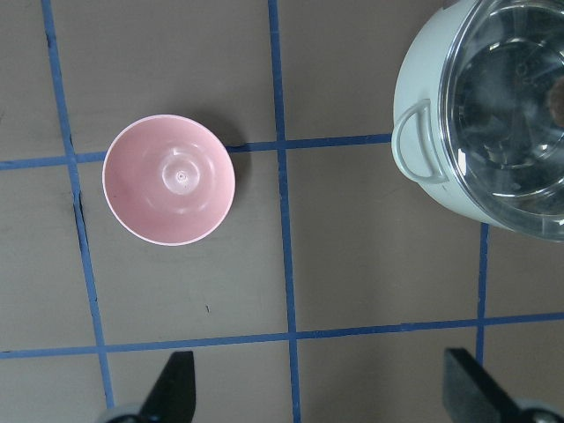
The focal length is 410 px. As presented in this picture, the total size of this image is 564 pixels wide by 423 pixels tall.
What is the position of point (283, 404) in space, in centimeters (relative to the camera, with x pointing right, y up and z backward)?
(-0.3, -25.2, -53.2)

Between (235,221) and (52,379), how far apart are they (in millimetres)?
314

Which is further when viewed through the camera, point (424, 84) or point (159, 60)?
point (159, 60)

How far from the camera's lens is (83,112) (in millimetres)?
453

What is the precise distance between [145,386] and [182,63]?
0.399 metres

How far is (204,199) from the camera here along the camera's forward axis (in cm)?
46.3

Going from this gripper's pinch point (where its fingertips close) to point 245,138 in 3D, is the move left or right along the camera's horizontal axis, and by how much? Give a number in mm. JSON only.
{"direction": "left", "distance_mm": 58}

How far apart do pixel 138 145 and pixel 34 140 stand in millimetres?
130

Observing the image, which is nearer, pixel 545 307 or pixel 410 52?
pixel 410 52

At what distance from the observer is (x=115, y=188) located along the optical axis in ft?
1.406

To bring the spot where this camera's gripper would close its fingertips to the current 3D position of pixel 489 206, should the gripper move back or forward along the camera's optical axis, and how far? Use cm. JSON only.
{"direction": "forward", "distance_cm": 19.7}

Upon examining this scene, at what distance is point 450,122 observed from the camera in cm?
34.5

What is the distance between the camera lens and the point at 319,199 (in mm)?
479

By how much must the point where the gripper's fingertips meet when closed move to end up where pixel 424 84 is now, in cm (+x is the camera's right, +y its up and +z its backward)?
(11.0, 17.0, -19.7)

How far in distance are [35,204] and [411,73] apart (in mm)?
439

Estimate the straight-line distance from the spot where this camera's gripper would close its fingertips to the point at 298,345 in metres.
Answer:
0.372

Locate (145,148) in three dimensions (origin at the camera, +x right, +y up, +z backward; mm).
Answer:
(-151, 67, -441)

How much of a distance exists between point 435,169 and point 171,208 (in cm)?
28.4

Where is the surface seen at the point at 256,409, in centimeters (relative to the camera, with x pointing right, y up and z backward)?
(-3.8, -26.0, -53.2)

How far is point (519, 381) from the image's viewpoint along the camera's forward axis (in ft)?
1.750

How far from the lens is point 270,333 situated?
1.679 feet

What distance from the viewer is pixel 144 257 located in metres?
0.488

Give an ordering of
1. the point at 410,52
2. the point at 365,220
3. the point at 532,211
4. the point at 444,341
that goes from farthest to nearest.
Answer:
1. the point at 444,341
2. the point at 365,220
3. the point at 410,52
4. the point at 532,211

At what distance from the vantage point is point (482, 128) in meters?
0.431

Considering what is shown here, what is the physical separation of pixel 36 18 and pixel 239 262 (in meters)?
0.345

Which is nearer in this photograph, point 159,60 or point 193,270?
point 159,60

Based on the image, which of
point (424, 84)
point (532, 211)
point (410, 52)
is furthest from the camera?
point (410, 52)
